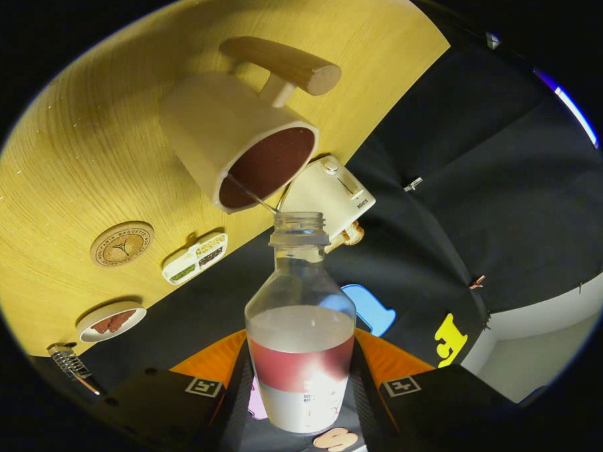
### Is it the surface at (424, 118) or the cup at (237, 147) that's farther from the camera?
surface at (424, 118)

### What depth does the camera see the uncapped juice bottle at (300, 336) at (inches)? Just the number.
3.5

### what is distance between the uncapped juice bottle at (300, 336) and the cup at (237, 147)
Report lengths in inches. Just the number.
4.2

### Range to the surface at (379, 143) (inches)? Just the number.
38.2

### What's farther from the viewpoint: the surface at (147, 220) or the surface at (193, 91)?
surface at (147, 220)

